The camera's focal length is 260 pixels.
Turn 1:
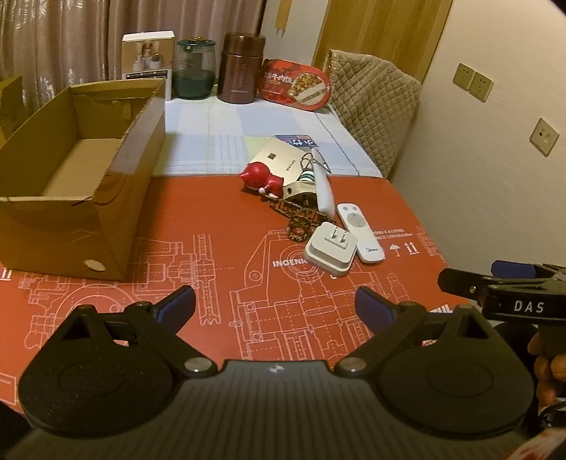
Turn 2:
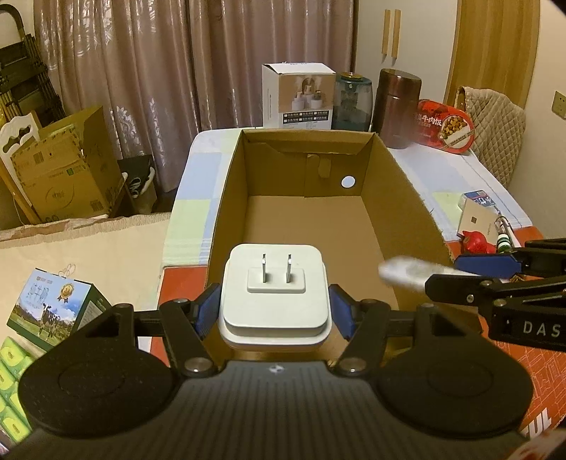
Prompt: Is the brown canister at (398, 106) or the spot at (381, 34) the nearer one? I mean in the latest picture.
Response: brown canister at (398, 106)

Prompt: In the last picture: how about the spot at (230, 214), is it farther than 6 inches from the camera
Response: yes

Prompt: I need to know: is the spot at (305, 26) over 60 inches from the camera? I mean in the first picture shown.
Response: no

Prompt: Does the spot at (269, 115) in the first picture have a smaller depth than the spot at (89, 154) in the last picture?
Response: yes

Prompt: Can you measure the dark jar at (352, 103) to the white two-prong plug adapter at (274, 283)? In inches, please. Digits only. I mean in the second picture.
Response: 21.9

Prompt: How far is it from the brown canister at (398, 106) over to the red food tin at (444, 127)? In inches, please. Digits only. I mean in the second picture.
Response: 7.1

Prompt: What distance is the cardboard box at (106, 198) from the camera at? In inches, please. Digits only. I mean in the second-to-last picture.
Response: 8.1

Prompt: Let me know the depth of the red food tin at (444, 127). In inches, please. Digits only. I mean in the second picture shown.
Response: 23.3

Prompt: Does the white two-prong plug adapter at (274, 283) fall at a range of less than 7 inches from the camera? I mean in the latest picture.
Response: yes

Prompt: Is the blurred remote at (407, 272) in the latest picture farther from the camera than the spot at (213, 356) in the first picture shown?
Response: no

